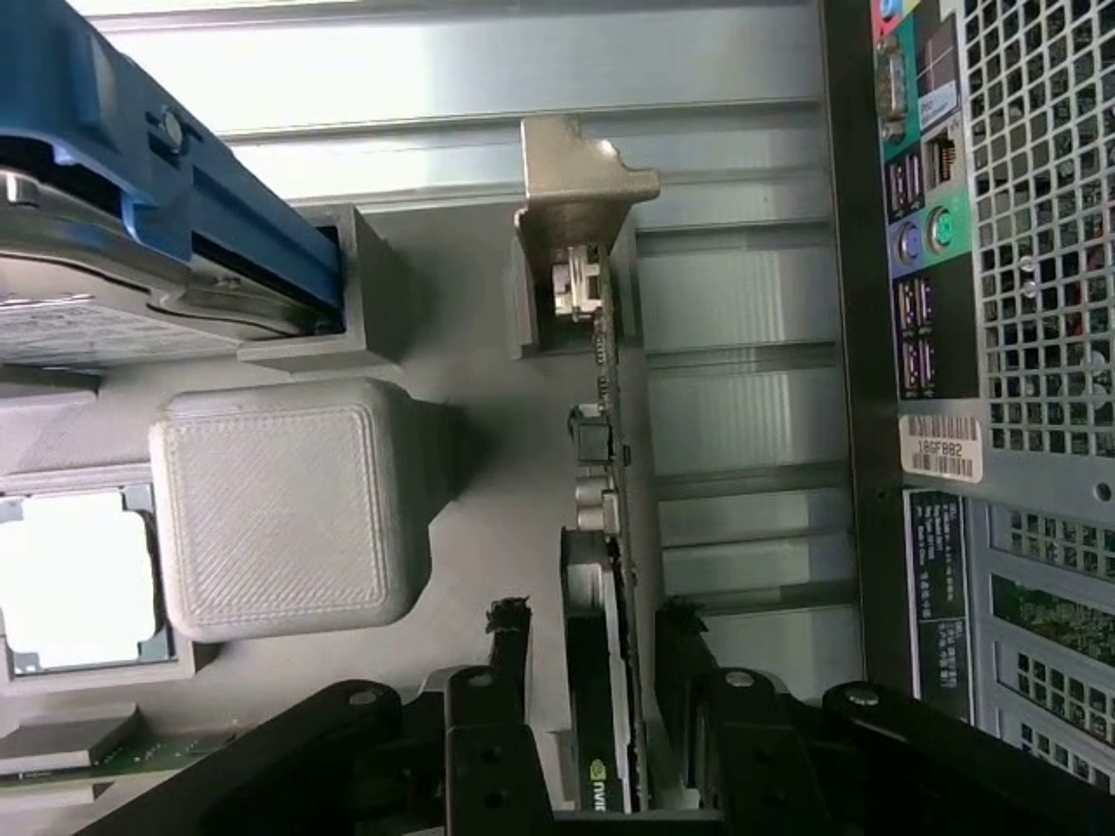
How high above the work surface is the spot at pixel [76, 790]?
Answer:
It's 2.2 centimeters up.
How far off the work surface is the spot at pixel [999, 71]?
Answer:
Its height is 6.9 centimeters.
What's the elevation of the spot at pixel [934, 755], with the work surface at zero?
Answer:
It's 13.5 centimeters up.
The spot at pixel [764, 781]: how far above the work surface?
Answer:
It's 14.0 centimeters up.
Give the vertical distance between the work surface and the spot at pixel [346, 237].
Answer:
It's 3.8 centimeters up.
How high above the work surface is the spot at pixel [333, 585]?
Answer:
It's 13.9 centimeters up.
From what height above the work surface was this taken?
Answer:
The camera is at 21.6 centimeters.
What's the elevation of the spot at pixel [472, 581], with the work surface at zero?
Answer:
Its height is 0.0 centimeters.
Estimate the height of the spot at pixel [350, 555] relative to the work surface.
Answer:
It's 13.9 centimeters up.
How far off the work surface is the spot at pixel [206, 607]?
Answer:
Its height is 13.9 centimeters.
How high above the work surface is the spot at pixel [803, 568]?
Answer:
Its height is 0.0 centimeters.
